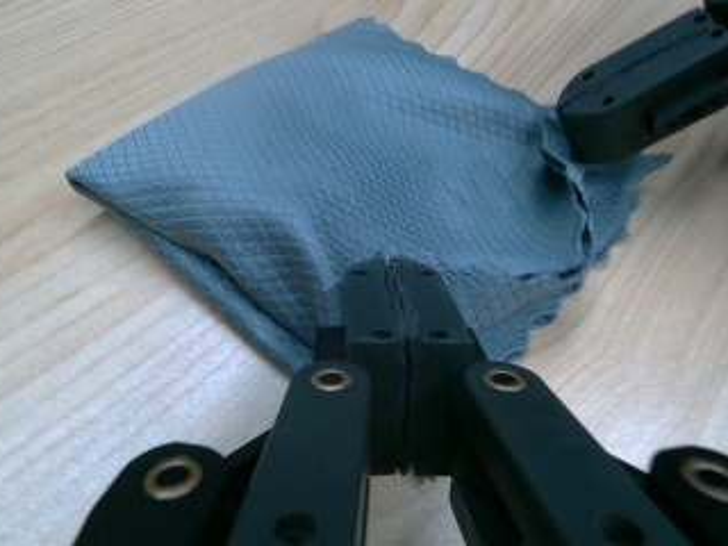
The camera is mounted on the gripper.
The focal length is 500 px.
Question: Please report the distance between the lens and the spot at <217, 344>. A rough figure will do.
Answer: Its depth is about 5 in.

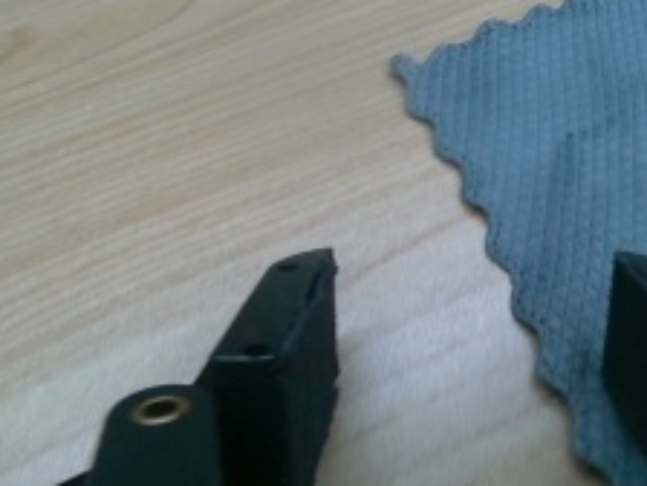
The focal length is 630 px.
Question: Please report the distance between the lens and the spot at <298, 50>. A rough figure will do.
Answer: Its depth is about 6 in.

